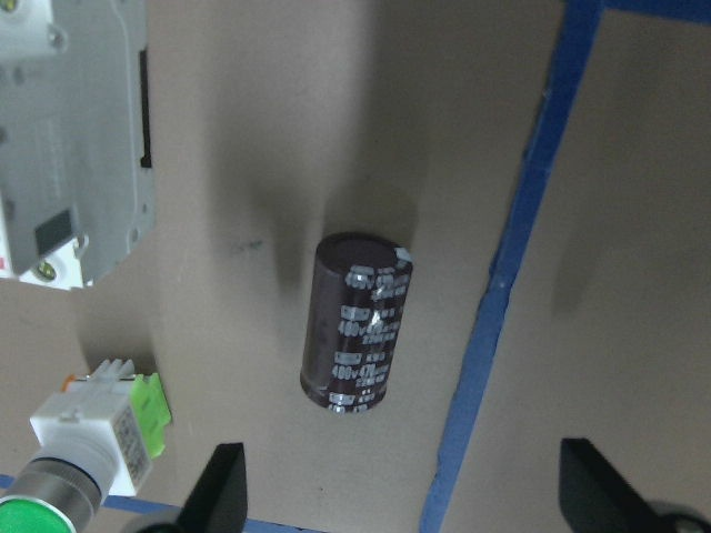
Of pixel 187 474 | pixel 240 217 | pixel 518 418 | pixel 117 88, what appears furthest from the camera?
pixel 187 474

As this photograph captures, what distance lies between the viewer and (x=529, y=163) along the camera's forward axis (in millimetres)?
153

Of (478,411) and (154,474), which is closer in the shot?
(478,411)

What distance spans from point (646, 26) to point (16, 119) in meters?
0.151

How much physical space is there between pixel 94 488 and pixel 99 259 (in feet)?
0.267

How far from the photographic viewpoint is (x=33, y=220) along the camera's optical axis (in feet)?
0.376

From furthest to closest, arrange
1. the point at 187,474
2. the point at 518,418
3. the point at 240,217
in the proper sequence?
1. the point at 187,474
2. the point at 518,418
3. the point at 240,217

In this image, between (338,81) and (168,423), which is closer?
(338,81)

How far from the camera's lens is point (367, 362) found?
16.2 centimetres

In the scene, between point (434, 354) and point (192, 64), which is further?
point (434, 354)

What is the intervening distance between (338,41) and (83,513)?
16.5 cm

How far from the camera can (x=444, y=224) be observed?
0.164m

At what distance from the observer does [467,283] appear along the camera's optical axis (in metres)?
0.173

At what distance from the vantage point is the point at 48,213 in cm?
11.9

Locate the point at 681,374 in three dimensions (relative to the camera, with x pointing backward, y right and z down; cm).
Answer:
(-18.1, 11.3, 3.9)

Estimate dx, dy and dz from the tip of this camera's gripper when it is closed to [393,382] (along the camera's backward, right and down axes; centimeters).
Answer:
(-3.5, 0.1, -1.4)

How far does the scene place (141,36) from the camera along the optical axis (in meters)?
0.145

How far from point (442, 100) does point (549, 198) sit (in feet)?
0.145

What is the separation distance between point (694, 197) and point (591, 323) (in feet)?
0.166

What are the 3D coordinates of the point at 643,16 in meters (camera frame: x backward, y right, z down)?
(-0.132, 0.073, -0.065)

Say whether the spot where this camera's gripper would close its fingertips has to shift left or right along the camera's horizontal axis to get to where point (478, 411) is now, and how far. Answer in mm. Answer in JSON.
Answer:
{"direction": "right", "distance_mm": 33}

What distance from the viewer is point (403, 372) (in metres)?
0.193

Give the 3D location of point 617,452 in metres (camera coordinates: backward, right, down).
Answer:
(-0.200, 0.100, 0.073)

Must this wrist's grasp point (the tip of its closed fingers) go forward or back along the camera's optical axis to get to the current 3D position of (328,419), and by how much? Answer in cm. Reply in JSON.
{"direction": "forward", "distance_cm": 4.6}

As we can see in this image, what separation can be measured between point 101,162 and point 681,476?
0.235 m

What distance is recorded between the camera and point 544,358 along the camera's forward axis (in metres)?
0.183

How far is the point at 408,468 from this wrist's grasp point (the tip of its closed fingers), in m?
0.061
